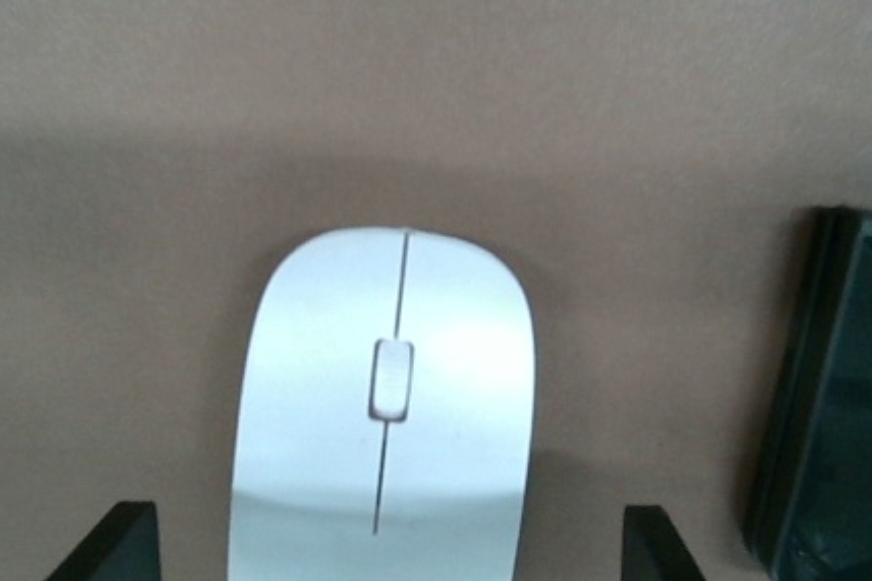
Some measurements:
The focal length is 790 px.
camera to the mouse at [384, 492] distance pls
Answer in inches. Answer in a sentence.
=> The mouse at [384, 492] lies at roughly 6.0 inches from the camera.
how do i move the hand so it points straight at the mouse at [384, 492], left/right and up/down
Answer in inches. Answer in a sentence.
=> To point right at the mouse at [384, 492], I need to shift 0.0 inches to the left and 0.7 inches up.
